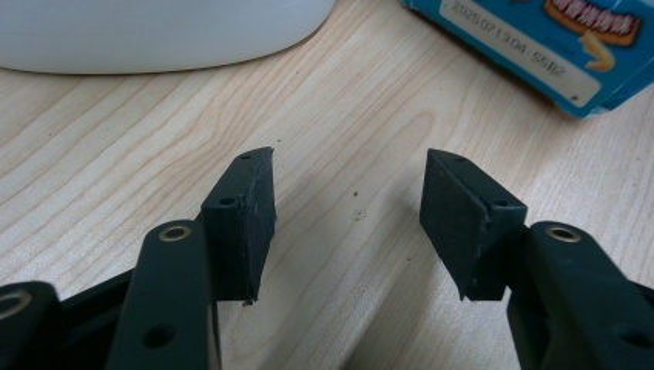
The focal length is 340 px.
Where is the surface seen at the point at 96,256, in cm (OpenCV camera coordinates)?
(-7.0, 2.2, 10.1)

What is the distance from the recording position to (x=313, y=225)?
0.11 m

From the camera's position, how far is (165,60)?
0.13m

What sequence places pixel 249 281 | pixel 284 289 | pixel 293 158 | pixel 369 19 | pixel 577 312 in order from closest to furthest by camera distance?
1. pixel 577 312
2. pixel 249 281
3. pixel 284 289
4. pixel 293 158
5. pixel 369 19

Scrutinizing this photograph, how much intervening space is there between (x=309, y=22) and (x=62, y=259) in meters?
0.12

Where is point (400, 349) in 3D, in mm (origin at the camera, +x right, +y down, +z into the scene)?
(20, 45, 90)

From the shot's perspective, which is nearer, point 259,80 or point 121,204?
point 121,204

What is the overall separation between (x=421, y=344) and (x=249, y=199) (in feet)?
0.21

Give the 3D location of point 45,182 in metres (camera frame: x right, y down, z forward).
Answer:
(-0.094, -0.001, 0.112)

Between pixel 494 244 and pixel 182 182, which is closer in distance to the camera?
pixel 494 244

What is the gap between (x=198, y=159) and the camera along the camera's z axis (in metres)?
0.12

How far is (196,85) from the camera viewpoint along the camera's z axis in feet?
0.43

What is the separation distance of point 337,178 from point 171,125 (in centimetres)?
6.4

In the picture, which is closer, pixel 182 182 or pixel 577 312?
pixel 577 312

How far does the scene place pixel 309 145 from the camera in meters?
0.12

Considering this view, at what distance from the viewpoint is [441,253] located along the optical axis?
7.1cm

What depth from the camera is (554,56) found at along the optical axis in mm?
118

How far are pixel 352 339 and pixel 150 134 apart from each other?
0.10 meters

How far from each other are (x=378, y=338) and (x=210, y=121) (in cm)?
9.3

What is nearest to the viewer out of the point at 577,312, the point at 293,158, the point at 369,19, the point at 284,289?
the point at 577,312

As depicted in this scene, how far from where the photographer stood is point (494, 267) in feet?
0.19

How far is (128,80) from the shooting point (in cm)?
13.2
